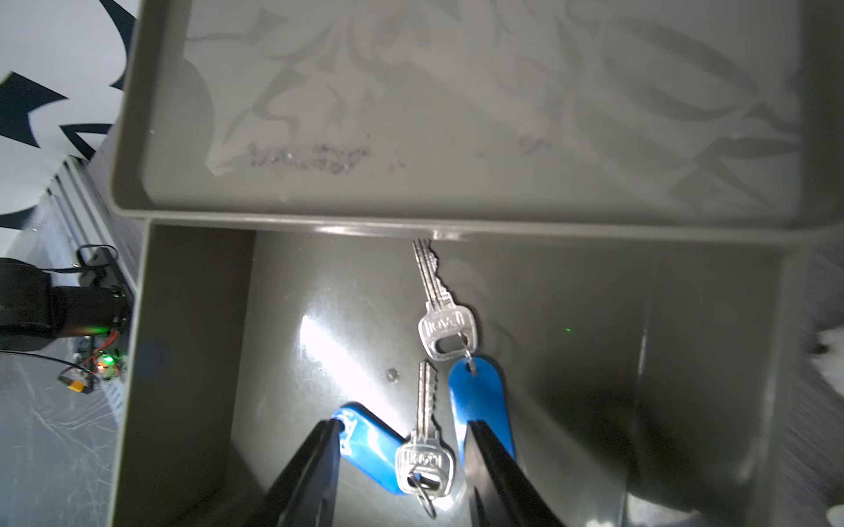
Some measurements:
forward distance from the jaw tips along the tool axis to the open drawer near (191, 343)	48 mm
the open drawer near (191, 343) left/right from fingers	Left: 104 mm
